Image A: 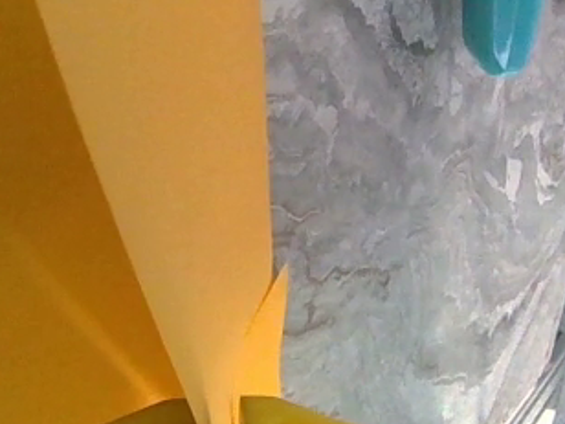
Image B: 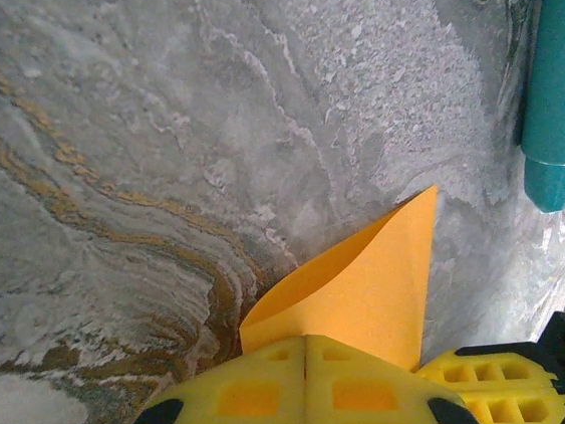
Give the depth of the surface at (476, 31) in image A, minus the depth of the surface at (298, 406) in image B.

17.2 cm.

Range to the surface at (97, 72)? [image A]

Roughly 11.1 cm.

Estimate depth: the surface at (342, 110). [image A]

Roughly 19.5 cm.

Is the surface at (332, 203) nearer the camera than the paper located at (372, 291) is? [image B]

Yes.

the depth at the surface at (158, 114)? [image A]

Roughly 12.6 cm.

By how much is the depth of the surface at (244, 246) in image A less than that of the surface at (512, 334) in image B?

15.2 cm.

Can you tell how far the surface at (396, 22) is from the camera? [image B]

Roughly 10.2 cm.

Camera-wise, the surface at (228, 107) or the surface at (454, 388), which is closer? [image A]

The surface at (228, 107).

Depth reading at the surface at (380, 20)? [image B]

Roughly 9.7 cm.

